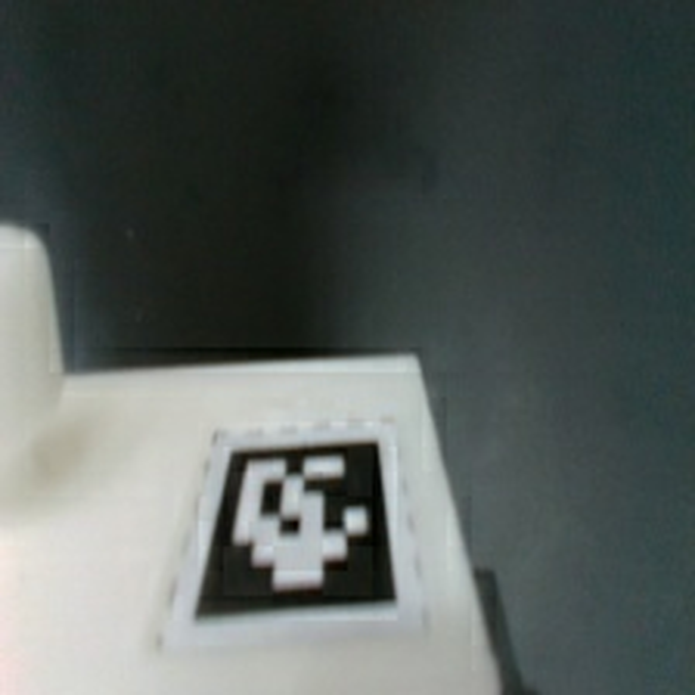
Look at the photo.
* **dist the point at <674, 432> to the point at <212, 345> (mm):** 132
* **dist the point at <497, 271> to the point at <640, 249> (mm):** 38
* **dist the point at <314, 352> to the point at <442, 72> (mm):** 52
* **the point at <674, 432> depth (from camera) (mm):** 142
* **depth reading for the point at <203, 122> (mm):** 120
